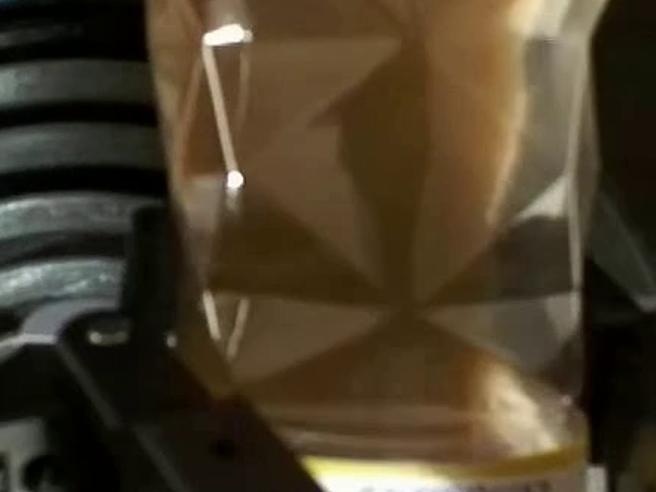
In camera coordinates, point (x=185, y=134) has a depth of 146 millimetres.
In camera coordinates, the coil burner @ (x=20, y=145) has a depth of 191 millimetres.
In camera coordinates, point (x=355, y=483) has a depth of 146 millimetres.
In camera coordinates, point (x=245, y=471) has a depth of 95 millimetres.
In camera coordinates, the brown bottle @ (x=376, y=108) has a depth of 144 millimetres.
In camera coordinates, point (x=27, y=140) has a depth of 192 millimetres.
